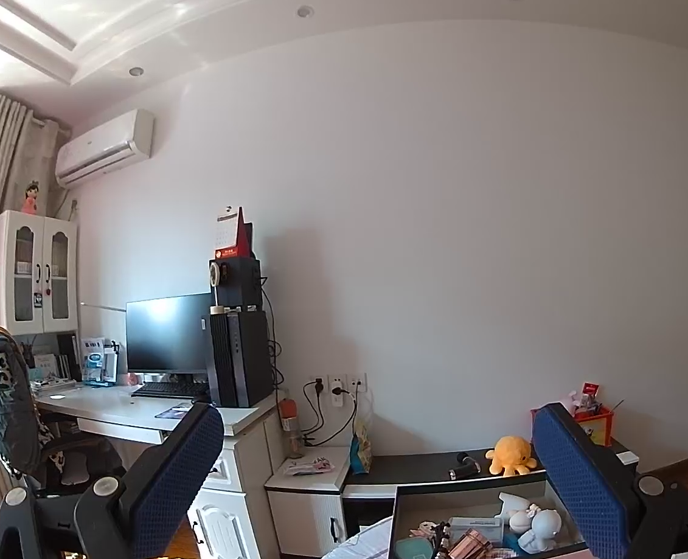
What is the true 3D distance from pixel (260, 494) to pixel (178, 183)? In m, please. About 1.61 m
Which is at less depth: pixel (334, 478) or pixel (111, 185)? Pixel (334, 478)
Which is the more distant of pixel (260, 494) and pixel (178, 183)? Pixel (178, 183)
